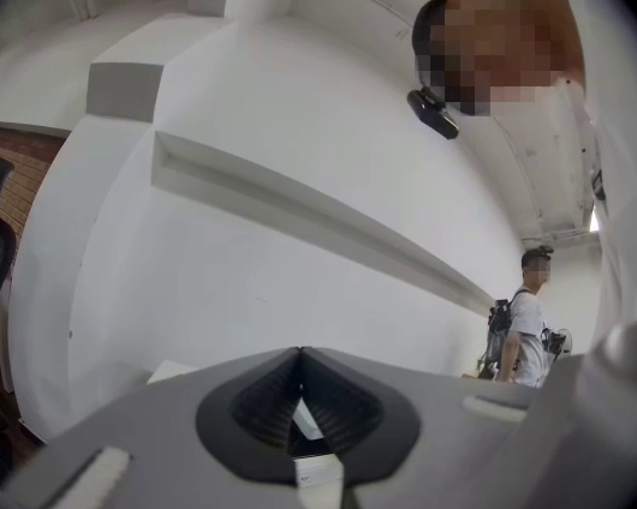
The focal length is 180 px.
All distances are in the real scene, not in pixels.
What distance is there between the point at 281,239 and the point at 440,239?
82.6 cm

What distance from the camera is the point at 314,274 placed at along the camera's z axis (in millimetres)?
767

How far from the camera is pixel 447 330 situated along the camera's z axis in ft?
3.80

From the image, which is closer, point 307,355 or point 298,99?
point 307,355

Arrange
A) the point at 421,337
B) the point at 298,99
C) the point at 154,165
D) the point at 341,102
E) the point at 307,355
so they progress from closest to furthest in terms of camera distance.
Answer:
the point at 307,355 < the point at 154,165 < the point at 298,99 < the point at 341,102 < the point at 421,337

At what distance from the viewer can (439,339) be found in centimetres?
110.7

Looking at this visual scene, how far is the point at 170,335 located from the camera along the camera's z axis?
0.50 meters

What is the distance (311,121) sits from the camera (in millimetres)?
654

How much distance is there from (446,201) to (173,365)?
1500 mm

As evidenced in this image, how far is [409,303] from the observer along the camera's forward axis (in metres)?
0.99

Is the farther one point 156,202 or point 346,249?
point 346,249

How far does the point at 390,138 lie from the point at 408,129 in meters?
0.24

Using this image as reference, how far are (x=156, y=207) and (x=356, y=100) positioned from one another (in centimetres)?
105.5

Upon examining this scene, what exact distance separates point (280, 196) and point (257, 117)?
328 millimetres

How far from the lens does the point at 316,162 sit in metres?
0.64

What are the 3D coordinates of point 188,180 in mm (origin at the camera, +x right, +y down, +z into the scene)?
(-514, -303, 593)

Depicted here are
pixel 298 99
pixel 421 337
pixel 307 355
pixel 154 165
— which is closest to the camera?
pixel 307 355

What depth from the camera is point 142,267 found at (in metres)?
0.49

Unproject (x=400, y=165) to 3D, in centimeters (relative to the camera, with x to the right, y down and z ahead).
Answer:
(41.3, -44.5, 82.4)

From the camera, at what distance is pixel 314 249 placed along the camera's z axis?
2.563 ft

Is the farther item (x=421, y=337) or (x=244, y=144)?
(x=421, y=337)

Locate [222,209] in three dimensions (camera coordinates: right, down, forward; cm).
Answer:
(-37.0, -18.0, 64.2)

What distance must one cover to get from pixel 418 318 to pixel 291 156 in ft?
3.66
